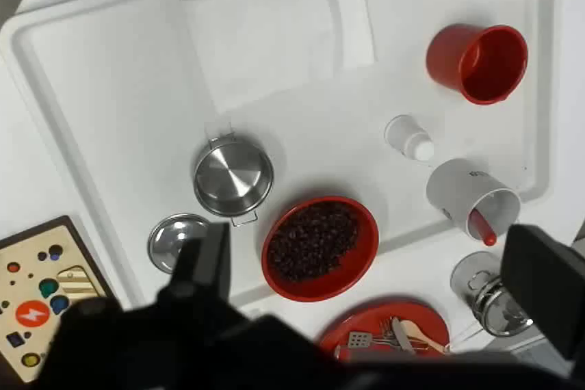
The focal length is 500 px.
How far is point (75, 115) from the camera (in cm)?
56.4
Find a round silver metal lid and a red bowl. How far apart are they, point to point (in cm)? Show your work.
Round silver metal lid: pixel (183, 227), depth ~ 64.9 cm
Red bowl: pixel (313, 290), depth ~ 70.5 cm
Difference in the image plane ~ 19.7 cm
Depth difference = 70.5 - 64.9 = 5.6 cm
Straight-line distance = sqrt(difference in the image plane**2 + depth difference**2) = sqrt(19.7**2 + 5.6**2) = 20.5 cm
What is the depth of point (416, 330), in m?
0.78
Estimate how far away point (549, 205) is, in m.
0.79
